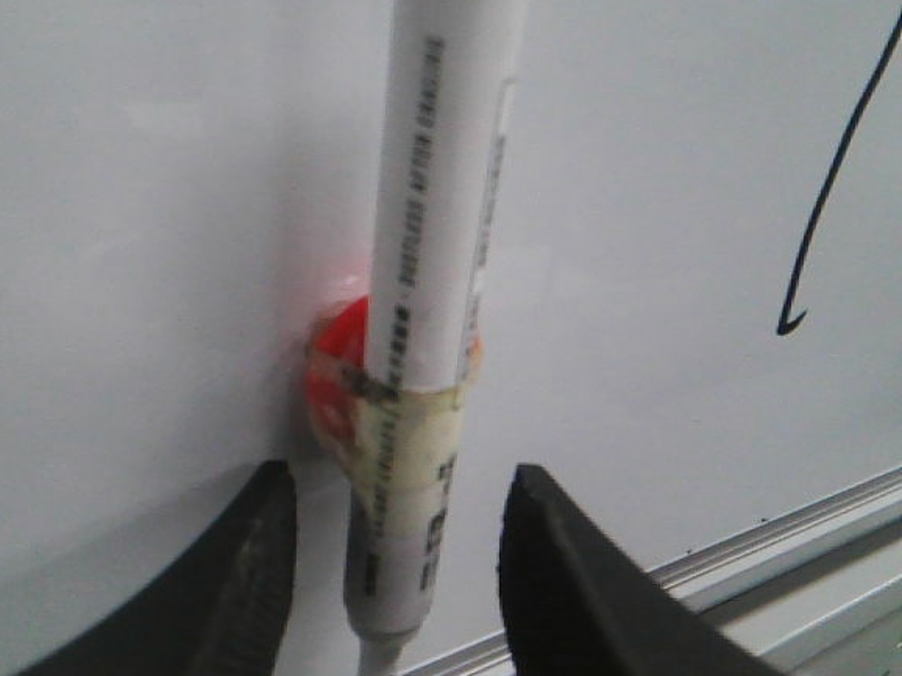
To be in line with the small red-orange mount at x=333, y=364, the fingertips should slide 0.9 cm left.
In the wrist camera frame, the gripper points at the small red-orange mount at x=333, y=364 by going up.
